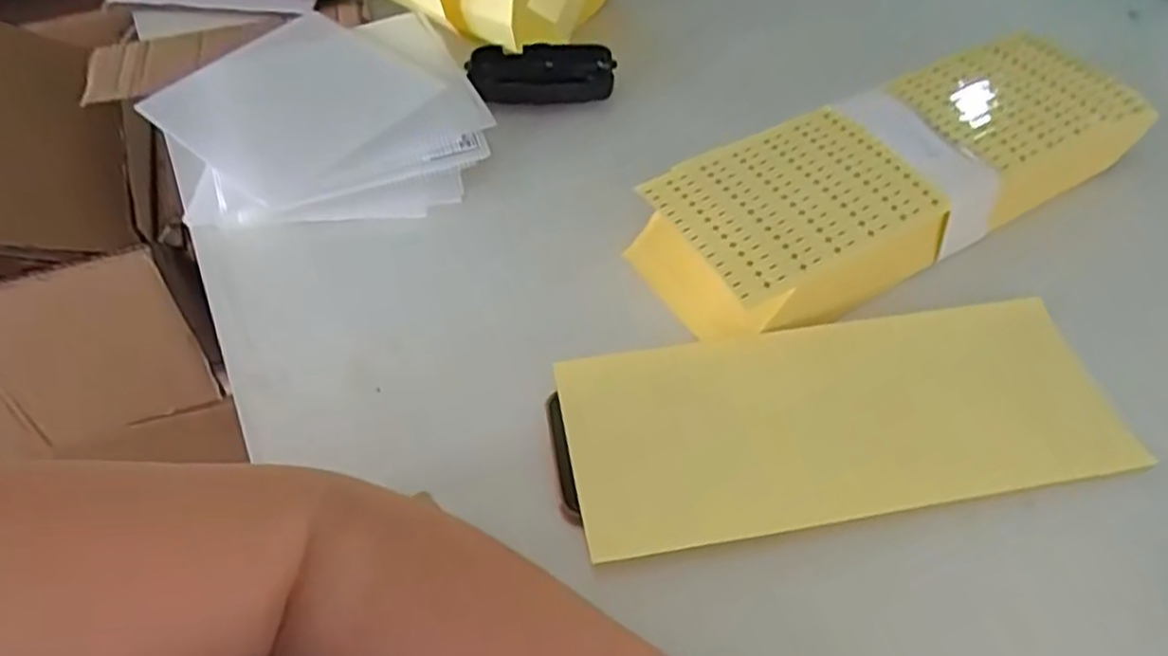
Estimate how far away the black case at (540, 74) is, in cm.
59.5
